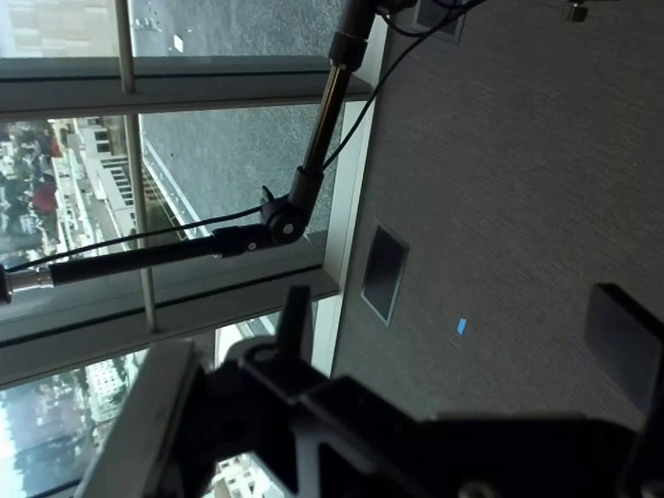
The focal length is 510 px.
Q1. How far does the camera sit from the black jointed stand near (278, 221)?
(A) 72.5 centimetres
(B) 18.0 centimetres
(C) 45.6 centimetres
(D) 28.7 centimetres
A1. C

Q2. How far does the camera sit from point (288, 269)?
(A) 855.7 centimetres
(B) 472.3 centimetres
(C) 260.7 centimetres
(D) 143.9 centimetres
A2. C

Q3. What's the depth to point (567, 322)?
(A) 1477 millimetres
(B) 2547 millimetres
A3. A

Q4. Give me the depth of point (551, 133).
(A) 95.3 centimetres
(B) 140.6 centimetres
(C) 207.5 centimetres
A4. B

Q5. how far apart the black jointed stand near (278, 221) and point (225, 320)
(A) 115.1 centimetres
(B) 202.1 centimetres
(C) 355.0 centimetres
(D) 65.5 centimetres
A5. B

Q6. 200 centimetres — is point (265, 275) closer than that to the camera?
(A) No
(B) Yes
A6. A

